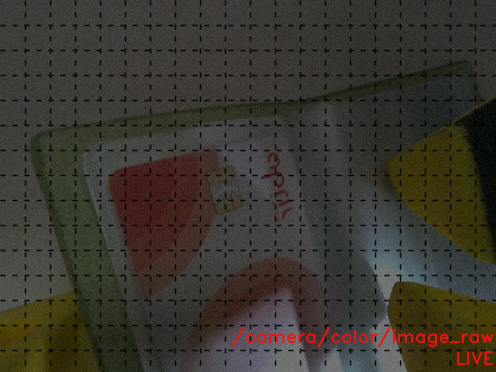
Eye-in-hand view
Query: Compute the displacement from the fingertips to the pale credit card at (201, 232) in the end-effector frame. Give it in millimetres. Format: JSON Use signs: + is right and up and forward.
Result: {"right_mm": -13, "up_mm": 29, "forward_mm": -7}
